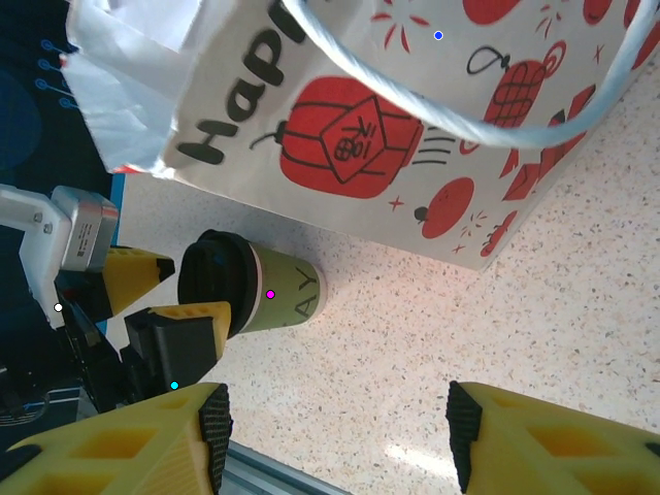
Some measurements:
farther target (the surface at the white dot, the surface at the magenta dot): The surface at the magenta dot.
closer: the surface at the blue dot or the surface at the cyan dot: The surface at the blue dot.
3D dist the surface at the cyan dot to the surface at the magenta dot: 4 inches.
